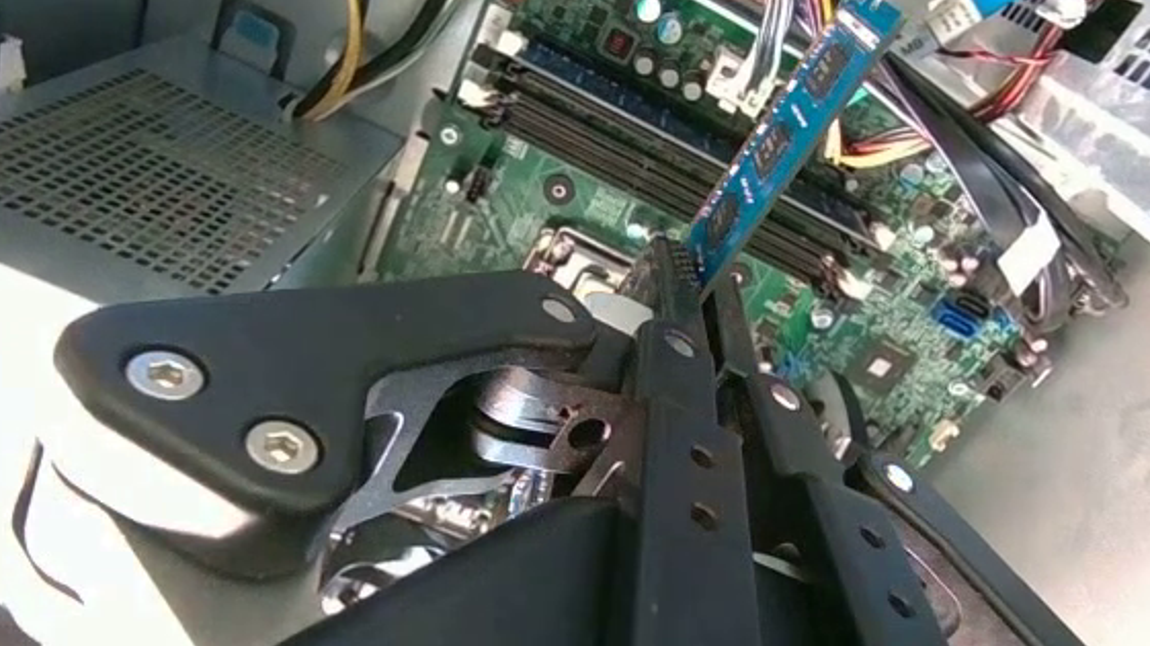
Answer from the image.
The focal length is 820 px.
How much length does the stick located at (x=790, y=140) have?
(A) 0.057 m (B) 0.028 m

(A) 0.057 m

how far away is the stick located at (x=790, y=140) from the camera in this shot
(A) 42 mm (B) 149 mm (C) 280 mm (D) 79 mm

(B) 149 mm

